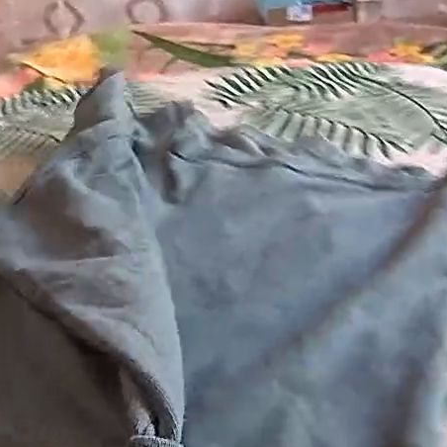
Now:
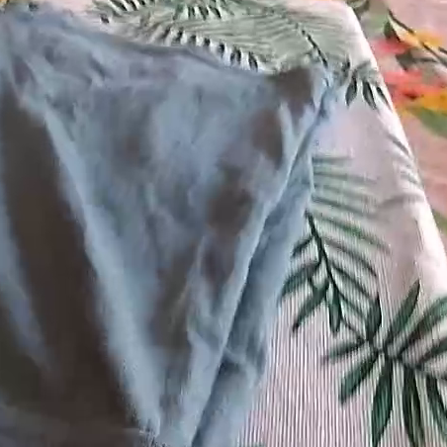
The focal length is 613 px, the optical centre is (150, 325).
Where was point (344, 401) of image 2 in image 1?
out of view
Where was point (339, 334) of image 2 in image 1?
out of view
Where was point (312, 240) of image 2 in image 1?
out of view
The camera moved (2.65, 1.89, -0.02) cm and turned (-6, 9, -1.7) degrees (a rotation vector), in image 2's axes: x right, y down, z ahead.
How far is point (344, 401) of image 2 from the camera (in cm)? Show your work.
In image 1: out of view, so can't triangulate
Depth by eye ≈ 17.3 cm
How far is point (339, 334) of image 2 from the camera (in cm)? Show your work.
In image 1: out of view, so can't triangulate
Depth by eye ≈ 19.1 cm
